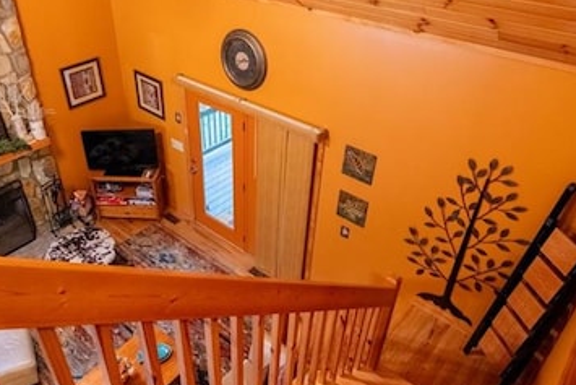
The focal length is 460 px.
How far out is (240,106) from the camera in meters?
4.22

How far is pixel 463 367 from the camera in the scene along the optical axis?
11.6ft

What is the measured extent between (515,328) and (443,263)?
2.19 feet

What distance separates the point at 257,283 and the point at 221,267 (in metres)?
3.87

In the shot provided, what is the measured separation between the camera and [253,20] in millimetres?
3755

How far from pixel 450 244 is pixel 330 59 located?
1.67 m

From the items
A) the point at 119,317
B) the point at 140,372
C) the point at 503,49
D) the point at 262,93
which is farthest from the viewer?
the point at 262,93

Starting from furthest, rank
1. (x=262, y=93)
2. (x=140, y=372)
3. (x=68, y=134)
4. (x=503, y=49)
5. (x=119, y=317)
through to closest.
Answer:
(x=68, y=134) > (x=262, y=93) > (x=140, y=372) > (x=503, y=49) > (x=119, y=317)

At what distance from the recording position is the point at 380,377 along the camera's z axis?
315cm

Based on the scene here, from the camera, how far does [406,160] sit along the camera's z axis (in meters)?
3.47

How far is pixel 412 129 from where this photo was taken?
131 inches

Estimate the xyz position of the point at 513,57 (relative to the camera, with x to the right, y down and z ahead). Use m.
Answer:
(1.29, -0.78, 2.74)

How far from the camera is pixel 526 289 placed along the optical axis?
3.13 metres

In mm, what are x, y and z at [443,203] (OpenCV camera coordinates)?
(1117, 80, 3440)

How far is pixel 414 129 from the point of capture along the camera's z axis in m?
3.32

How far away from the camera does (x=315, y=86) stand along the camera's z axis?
3.67 meters

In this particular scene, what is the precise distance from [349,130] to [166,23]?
87.2 inches

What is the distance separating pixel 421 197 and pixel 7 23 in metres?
4.02

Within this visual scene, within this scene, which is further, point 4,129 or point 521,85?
point 4,129

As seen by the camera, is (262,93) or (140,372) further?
(262,93)

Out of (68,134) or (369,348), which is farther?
(68,134)

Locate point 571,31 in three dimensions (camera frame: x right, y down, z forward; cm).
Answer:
(135, -77, 229)

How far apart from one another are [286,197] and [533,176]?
212cm
